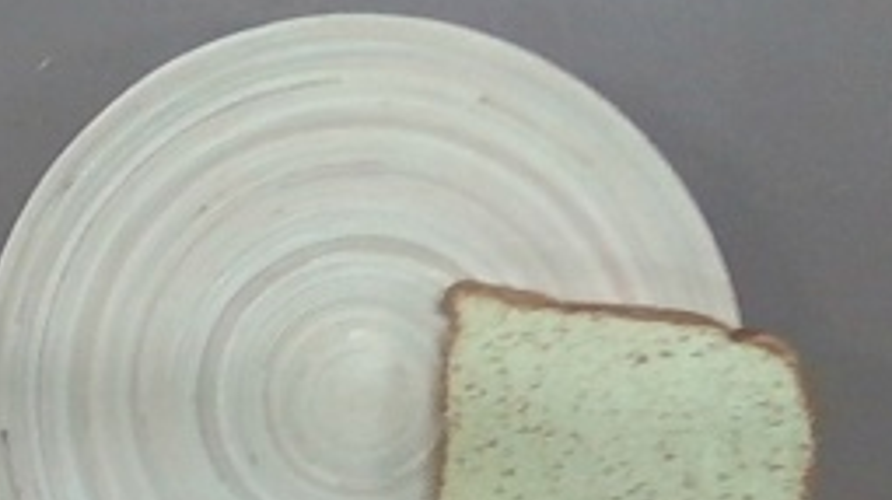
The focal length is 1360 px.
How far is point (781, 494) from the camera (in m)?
0.504
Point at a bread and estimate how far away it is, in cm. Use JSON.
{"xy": [620, 449], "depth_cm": 51.9}
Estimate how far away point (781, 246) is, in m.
0.547
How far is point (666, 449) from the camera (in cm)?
51.3
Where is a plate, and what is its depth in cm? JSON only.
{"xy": [218, 410], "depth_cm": 55.4}
